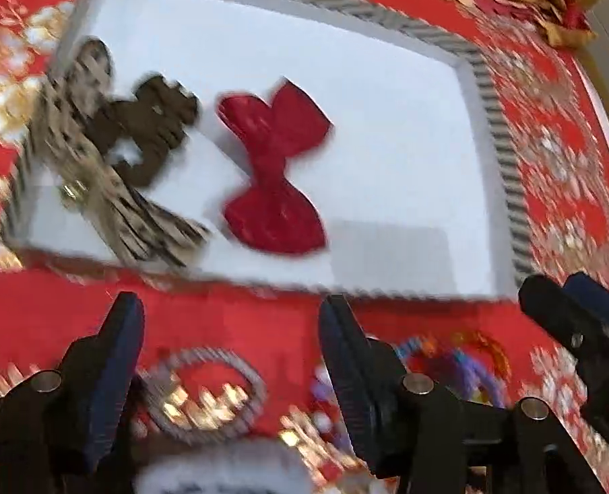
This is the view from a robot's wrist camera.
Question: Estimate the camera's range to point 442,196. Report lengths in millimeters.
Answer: 299

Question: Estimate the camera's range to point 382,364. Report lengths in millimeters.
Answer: 93

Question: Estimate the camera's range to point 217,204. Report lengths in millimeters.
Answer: 235

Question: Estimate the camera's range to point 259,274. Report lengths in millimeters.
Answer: 233

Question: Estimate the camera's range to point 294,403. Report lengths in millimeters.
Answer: 223

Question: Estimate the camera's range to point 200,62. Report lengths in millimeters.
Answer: 257

